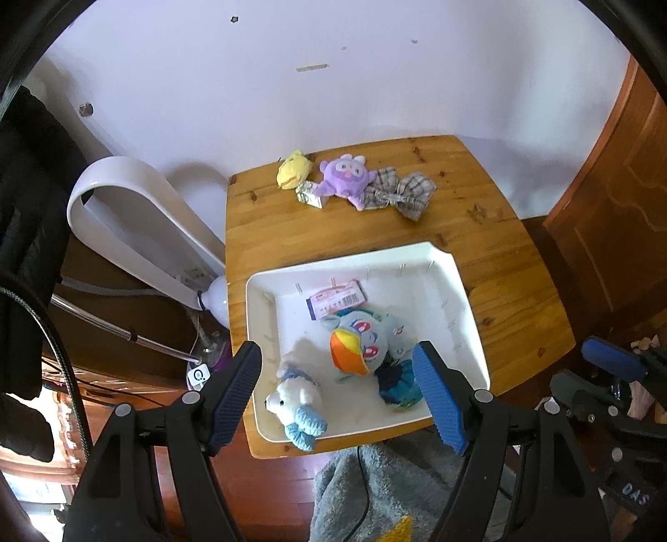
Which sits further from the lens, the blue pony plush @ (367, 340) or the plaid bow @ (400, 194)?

plaid bow

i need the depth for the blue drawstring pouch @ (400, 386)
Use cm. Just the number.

33.5

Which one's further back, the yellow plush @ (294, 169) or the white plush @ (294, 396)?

yellow plush

